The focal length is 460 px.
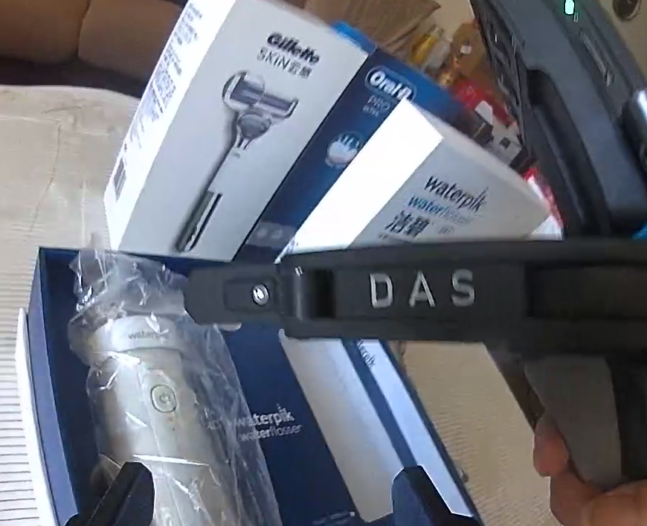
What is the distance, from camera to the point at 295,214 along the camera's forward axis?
365 mm

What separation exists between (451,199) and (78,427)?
0.24 metres

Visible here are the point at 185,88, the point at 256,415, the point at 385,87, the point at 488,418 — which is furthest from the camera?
the point at 488,418

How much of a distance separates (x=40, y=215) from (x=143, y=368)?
0.711 ft

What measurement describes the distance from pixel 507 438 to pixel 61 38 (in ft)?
3.46

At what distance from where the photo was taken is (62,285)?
168 millimetres

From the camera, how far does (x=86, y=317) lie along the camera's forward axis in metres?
0.16

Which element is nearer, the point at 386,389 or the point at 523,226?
the point at 386,389

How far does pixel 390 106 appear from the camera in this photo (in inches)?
12.65

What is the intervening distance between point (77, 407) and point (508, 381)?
534mm

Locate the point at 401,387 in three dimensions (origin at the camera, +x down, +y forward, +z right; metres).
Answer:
(0.070, 0.254, 0.046)

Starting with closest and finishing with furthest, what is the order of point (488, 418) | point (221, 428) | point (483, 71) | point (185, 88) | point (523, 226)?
point (221, 428) → point (185, 88) → point (523, 226) → point (488, 418) → point (483, 71)

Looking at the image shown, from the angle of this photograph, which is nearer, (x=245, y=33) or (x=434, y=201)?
(x=245, y=33)

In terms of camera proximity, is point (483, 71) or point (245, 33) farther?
point (483, 71)

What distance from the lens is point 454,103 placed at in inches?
13.82

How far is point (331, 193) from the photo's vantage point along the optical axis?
294 millimetres

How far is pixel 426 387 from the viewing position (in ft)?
1.39

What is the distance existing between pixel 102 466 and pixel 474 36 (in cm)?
250.0

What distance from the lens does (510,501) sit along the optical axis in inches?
14.92

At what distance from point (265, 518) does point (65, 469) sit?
7.5 cm

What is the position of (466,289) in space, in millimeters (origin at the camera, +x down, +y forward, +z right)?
(3, 65, 21)

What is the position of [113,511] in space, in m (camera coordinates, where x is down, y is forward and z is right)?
(0.051, 0.078, -0.044)

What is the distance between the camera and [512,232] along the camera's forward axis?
14.42 inches
